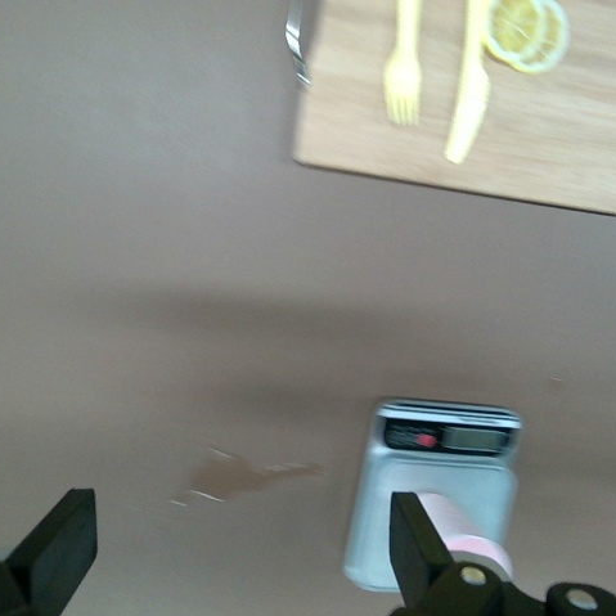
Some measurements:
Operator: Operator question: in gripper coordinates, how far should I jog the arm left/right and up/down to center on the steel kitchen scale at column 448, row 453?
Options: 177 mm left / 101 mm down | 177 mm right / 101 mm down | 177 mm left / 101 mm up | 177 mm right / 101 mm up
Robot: 177 mm right / 101 mm down
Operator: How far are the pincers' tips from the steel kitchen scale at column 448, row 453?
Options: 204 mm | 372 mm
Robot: 372 mm
